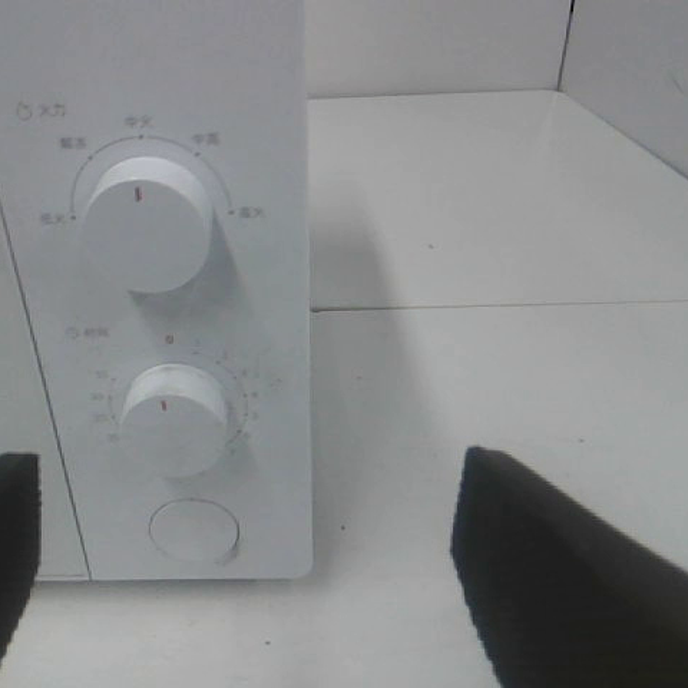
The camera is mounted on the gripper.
If the hand sits mid-frame, which side of it, right or left, has more room to spare because of the round button located at (192, 529)?
=> right
Which border of the image, left or right, is nearer to the microwave located at (49, 235)?
=> left
If you faced the camera, which of your ears, right or left, would be farther from the microwave located at (49, 235)?
=> left
